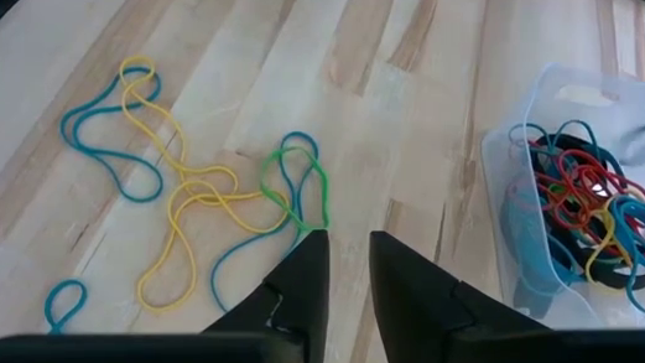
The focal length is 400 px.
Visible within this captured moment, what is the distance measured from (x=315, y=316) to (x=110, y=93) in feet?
0.933

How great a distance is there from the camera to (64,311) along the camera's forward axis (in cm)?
22.6

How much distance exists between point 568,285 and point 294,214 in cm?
21.6

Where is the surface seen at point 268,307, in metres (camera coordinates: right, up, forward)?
(-0.009, -0.020, 0.064)

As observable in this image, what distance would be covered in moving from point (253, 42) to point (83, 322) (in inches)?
9.46

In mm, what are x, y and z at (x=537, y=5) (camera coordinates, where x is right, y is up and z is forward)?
(248, 202, 462)

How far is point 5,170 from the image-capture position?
250 mm

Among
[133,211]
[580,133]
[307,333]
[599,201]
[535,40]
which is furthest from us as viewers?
[535,40]

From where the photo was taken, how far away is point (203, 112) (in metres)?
0.300

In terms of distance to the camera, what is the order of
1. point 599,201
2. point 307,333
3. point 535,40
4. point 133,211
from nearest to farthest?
point 307,333, point 133,211, point 599,201, point 535,40

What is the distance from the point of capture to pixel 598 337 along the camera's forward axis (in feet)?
0.121

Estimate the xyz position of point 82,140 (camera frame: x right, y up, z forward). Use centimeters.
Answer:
(-16.2, 2.8, 26.9)

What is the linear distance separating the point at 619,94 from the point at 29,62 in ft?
1.800

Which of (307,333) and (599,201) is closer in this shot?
(307,333)

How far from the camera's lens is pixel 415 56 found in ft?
1.242

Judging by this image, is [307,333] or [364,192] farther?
[364,192]

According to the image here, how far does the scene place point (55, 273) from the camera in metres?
0.233

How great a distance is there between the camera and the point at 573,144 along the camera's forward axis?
13.35 inches

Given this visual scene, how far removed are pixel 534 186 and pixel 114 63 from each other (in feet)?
1.037

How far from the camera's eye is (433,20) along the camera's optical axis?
0.407 m

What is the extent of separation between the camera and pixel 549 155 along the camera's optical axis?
0.335 m

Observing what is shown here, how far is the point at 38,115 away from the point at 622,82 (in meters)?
0.552

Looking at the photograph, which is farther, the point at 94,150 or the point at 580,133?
the point at 580,133
